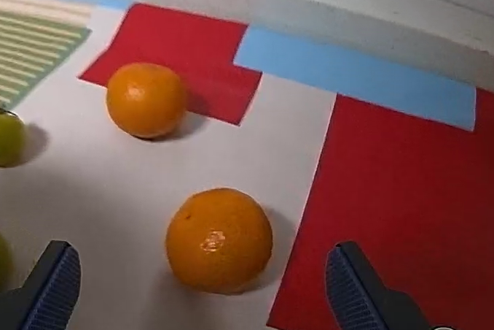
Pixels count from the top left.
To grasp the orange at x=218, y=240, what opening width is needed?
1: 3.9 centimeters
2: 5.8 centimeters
1
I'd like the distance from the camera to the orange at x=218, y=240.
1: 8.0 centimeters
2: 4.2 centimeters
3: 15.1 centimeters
3
